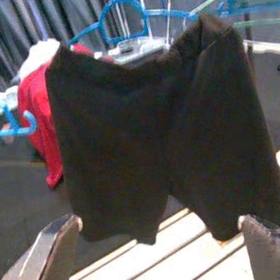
The spot at pixel (x=123, y=262) to the spot at pixel (x=111, y=279), how far? Report lengths in mm.
Answer: 62 millimeters
ok so the spot at pixel (x=123, y=262) and the spot at pixel (x=58, y=227), which one is further away from the camera in this shot
Answer: the spot at pixel (x=123, y=262)
Estimate the distance from the camera to the spot at pixel (x=111, y=279). Report lengths in mm.
Answer: 892 millimeters
Depth of the spot at pixel (x=170, y=273) from the viewer? Report lengths in mm.
Answer: 863 millimeters
dist the spot at pixel (x=58, y=227) to the spot at pixel (x=278, y=274)? Report lengths in mm.
Answer: 69 millimeters
Tell me the distance from the viewpoint to the spot at pixel (x=278, y=274). Report lengths in mm.
Answer: 83 millimeters
